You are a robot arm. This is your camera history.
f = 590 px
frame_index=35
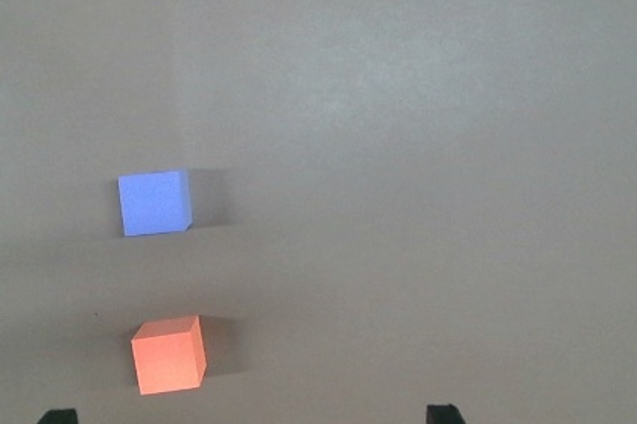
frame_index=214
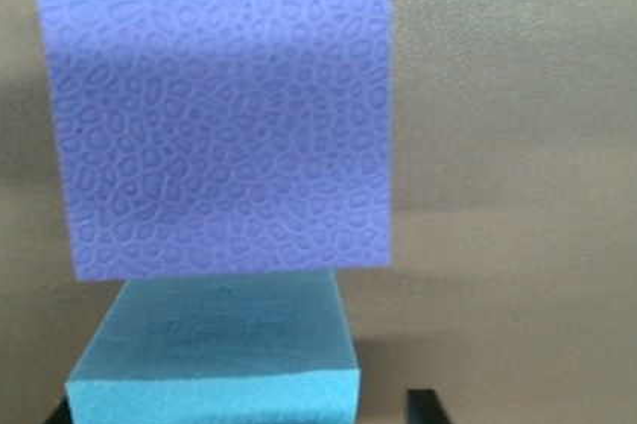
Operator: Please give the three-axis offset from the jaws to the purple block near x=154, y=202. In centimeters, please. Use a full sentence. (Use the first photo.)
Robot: Along the gripper's own axes, the purple block near x=154, y=202 is offset from the fingertips by 12.1 centimetres left, 1.2 centimetres up and 41.8 centimetres forward.
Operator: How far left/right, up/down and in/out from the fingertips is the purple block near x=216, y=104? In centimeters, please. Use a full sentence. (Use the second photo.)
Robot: The end effector reaches the purple block near x=216, y=104 with its fingertips after moving 0.2 centimetres left, 8.3 centimetres up and 6.0 centimetres back.
